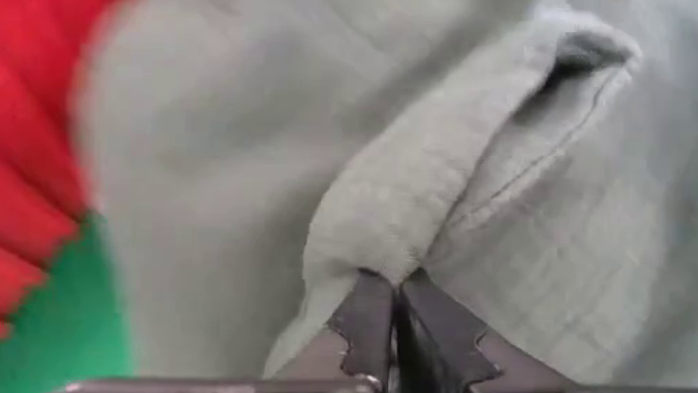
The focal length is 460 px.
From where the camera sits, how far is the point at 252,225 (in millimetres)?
150

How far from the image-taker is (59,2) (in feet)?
0.672

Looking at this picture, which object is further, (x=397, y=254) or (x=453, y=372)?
(x=397, y=254)

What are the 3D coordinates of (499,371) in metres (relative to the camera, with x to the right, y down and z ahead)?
(0.020, 0.023, 0.060)

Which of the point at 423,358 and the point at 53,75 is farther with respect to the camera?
the point at 53,75

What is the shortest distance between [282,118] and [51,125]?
140mm

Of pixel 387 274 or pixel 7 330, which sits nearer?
pixel 387 274

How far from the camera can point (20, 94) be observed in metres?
0.203

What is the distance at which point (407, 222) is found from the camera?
103 mm

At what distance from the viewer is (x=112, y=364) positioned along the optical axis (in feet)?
0.750

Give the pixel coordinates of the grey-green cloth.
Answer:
[446, 194]

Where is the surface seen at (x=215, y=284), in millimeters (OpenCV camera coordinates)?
(-45, 29, 149)

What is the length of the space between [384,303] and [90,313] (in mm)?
222

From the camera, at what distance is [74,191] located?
0.852 feet

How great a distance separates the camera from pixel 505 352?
0.065 m

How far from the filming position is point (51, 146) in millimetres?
231

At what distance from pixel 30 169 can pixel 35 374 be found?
10.6cm

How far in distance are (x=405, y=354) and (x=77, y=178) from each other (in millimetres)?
244
